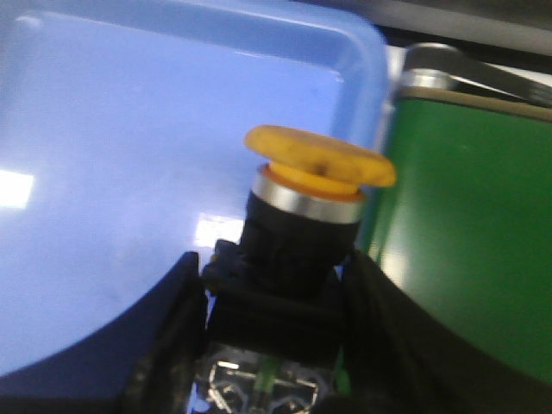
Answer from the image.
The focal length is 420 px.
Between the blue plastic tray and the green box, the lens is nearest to the green box.
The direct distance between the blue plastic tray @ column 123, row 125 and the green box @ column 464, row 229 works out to 20.8 cm.
